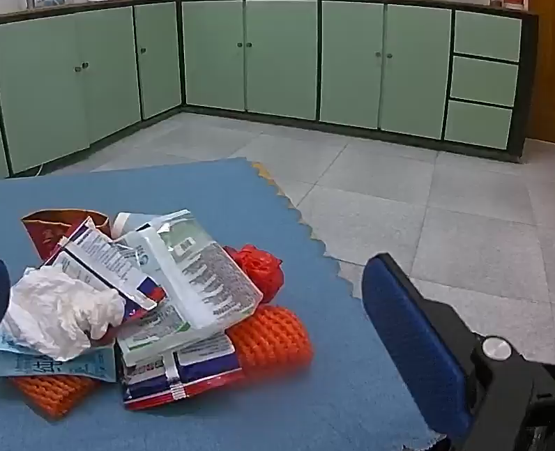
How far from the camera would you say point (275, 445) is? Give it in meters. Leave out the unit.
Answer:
0.290
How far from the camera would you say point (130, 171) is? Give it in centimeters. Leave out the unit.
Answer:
68.4
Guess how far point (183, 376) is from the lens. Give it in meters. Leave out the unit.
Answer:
0.302
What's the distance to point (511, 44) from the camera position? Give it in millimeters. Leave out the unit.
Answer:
1795
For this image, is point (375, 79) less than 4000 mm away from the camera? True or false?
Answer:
True
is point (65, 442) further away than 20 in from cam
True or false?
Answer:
False
